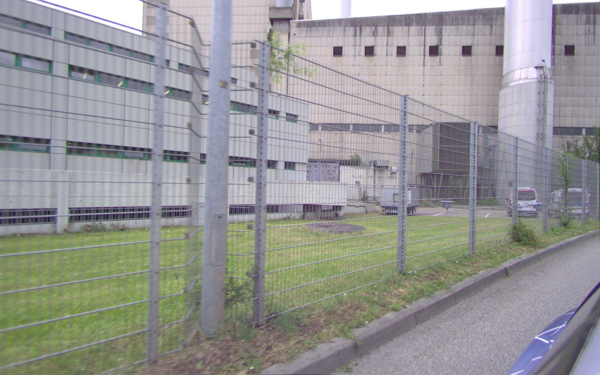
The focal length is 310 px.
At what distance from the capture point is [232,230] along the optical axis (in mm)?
13359

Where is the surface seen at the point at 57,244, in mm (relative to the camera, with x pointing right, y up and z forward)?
(-7901, -1930, 10273)

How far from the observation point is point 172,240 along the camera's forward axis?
10.3 metres

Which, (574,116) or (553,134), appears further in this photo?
(574,116)

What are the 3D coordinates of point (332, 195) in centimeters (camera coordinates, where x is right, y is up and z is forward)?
(245, -77, 2101)

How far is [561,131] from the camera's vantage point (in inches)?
1847

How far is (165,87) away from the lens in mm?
2276

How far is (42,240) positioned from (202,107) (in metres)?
12.5

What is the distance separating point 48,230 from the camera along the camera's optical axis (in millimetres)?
12732

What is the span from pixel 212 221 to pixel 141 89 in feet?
52.1

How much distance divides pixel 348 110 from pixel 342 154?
46796 mm

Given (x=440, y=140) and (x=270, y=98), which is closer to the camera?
(x=270, y=98)

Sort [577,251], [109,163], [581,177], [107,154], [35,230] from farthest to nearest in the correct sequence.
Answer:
[107,154] → [109,163] → [35,230] → [581,177] → [577,251]

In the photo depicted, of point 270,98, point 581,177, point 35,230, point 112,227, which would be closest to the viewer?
point 270,98

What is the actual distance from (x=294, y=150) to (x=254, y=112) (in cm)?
2441

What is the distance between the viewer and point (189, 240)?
10.4m

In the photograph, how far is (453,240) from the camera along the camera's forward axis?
27.1 feet

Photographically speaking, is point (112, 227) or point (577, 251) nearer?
point (577, 251)

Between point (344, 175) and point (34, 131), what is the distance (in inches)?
1412

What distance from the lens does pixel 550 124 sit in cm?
3908

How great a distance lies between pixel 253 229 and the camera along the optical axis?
13.1 metres

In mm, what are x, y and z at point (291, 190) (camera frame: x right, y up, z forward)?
(-293, -405, 20983)

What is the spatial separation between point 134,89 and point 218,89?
25.2 inches
